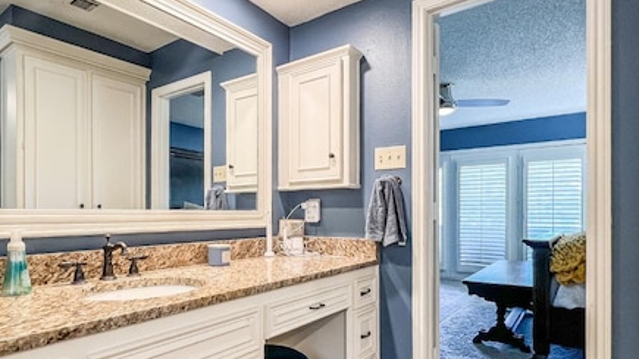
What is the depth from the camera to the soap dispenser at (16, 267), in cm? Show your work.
Edge pixels: (17, 231), (16, 296)
Real span parallel to the image plane ≈ 19.6 cm
Span in the image = sqrt((17 - 16)^2 + (296 - 231)^2) = 65 px
Focal length ≈ 400 px
Depth = focal length * real span / span in the image = 400 * 19.6 / 65 = 120.6 cm
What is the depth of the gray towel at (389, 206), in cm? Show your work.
Edge pixels: (386, 174), (386, 246)
Real span parallel to the image plane ≈ 37.3 cm
Span in the image = 246 - 174 = 72 px
Depth = focal length * real span / span in the image = 400 * 37.3 / 72 = 207.2 cm
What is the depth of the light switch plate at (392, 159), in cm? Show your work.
Edge pixels: (373, 157), (406, 157)
Real span parallel to the image plane ≈ 17.7 cm
Span in the image = 406 - 373 = 33 px
Depth = focal length * real span / span in the image = 400 * 17.7 / 33 = 214.5 cm
